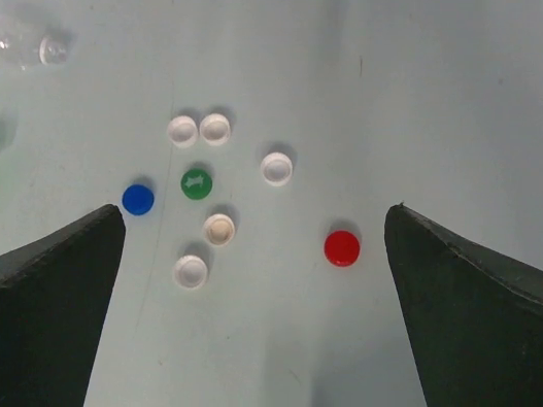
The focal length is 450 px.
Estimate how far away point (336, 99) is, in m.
0.461
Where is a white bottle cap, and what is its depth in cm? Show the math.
Location: (276, 167)
Edges: (276, 153), (276, 185)
Apparent size = 185 − 153 = 32 px
Actual size ≈ 3.2 cm
Depth = focal length × actual size ÷ apparent size = 450 × 3.2 ÷ 32 = 45.0 cm
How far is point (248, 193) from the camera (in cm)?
43.7
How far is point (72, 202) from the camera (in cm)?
45.9
